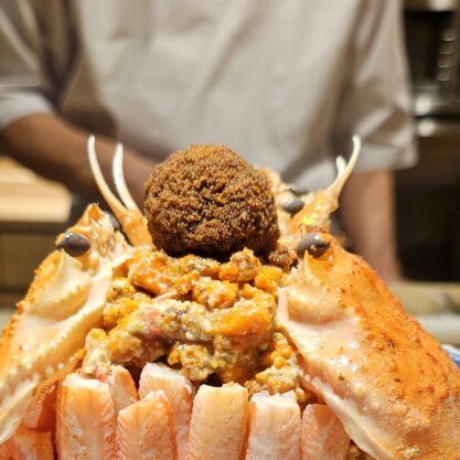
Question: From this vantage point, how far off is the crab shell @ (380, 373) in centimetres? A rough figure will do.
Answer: 47

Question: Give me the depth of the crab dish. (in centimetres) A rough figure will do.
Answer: 48

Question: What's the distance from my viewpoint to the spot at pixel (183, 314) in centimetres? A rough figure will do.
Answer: 48

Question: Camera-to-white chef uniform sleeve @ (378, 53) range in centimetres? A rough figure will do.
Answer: 114

